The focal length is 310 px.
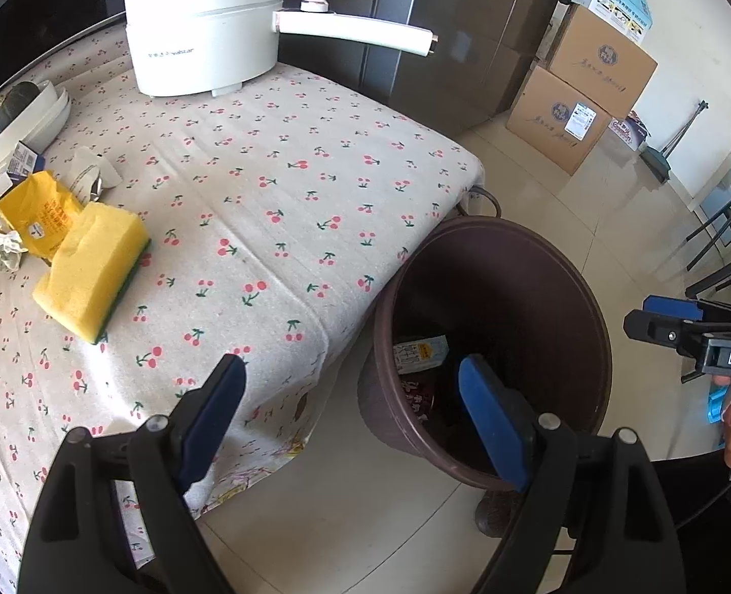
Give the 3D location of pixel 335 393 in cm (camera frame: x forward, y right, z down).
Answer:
(47.7, -4.6, 15.3)

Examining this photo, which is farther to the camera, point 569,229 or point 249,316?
point 569,229

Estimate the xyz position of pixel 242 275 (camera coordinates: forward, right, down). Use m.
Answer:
(0.186, -0.078, -0.013)

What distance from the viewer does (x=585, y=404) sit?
0.250 metres

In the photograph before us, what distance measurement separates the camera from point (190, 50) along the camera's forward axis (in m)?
0.226

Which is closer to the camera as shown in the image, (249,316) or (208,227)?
(249,316)

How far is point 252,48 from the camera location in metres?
0.275

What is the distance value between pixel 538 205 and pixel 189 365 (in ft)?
3.017

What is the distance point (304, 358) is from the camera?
0.599ft

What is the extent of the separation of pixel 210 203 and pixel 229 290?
84 millimetres

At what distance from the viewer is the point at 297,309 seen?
0.179 meters

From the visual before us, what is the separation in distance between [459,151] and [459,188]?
0.068 m

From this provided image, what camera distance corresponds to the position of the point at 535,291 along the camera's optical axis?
340 mm

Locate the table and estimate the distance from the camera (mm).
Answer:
(264, 161), 247 mm

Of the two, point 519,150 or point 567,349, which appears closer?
point 567,349

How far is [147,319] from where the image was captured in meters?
0.159

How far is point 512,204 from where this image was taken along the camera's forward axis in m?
0.747

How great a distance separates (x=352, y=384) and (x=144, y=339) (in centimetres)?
37.1
